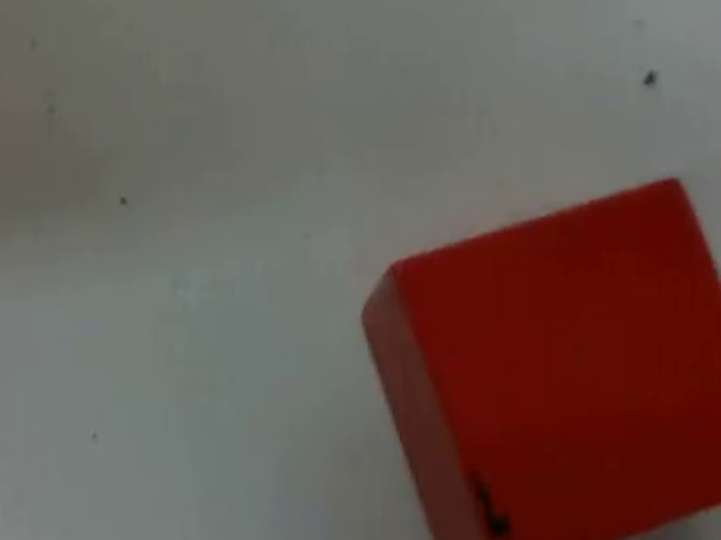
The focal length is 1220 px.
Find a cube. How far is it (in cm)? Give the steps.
Position in the image: (579, 380)
Edges: (518, 223), (625, 539)
Span in the image = sqrt((625 - 518)^2 + (539 - 223)^2) = 334 px
Actual span: about 5.0 cm
Depth = focal length * actual span / span in the image = 1220 * 5.0 / 334 = 18.3 cm
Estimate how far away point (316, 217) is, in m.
0.235
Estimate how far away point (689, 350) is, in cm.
18.8
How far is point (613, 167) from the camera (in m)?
0.244
